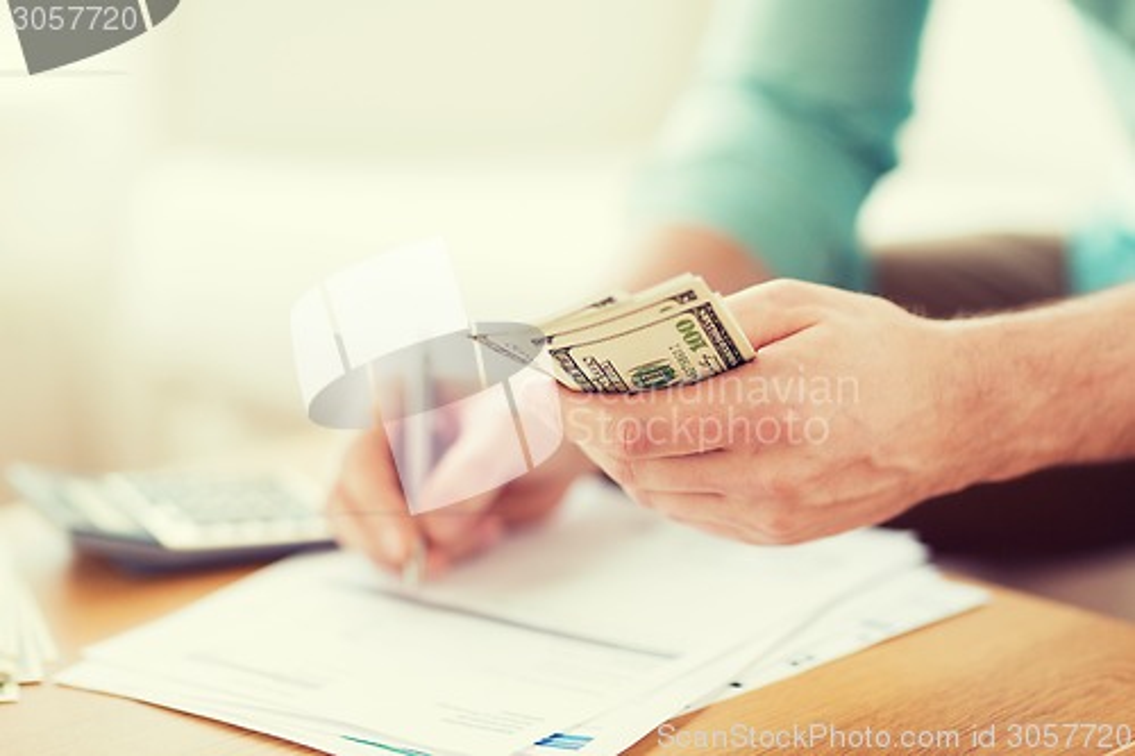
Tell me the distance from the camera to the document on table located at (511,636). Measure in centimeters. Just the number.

78.9

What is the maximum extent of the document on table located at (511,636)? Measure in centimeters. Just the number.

33.9

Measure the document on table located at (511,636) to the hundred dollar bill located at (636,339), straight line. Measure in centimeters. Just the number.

16.6

